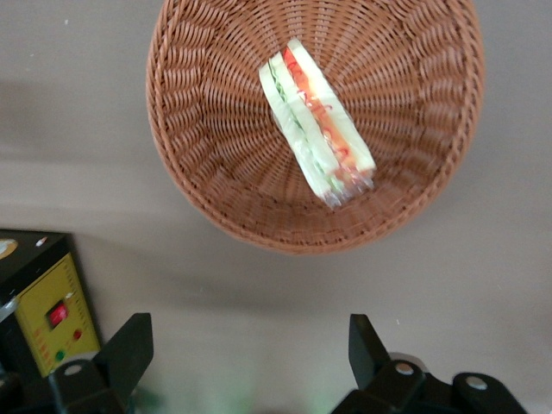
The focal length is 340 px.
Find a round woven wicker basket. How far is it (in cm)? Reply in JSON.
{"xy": [401, 60], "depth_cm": 30.8}
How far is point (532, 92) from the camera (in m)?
0.320
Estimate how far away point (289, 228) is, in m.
0.369
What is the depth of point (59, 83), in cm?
36.2
